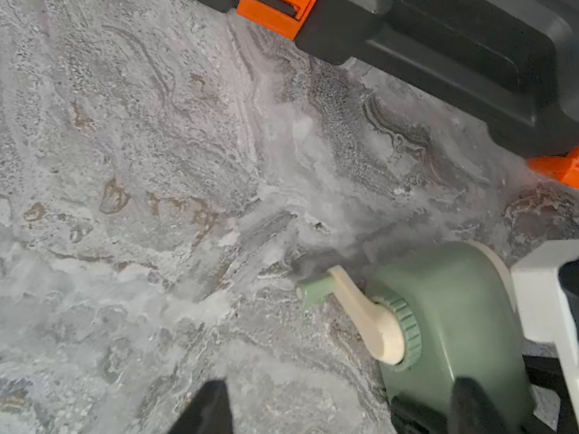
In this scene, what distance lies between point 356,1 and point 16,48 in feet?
0.56

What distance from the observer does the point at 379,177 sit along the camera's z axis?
293mm

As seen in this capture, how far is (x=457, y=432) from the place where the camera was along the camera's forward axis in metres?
0.10

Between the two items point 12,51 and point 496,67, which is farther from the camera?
point 496,67

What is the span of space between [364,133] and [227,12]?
0.355 feet

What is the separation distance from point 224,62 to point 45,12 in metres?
0.09

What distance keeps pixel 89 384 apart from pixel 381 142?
7.63 inches

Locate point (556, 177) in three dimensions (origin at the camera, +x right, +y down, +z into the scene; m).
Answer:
(0.180, -0.025, 0.303)

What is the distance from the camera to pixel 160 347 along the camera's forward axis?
9.72 inches

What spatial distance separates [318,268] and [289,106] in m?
0.09

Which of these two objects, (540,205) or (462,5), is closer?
(462,5)

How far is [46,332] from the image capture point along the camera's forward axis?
0.772ft

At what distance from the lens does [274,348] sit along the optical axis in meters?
0.26

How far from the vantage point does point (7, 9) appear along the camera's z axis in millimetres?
247

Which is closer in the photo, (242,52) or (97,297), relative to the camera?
(97,297)

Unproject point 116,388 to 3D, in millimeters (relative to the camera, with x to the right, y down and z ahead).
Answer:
(-76, 70, 240)

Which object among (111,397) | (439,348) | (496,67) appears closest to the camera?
(439,348)

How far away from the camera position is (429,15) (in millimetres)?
273

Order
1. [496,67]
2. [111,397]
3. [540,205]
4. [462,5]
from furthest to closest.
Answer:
[540,205] → [496,67] → [462,5] → [111,397]

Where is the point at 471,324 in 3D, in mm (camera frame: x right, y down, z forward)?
(83, 45, 219)

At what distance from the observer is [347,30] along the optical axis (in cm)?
24.4

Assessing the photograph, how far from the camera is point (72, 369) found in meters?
0.24
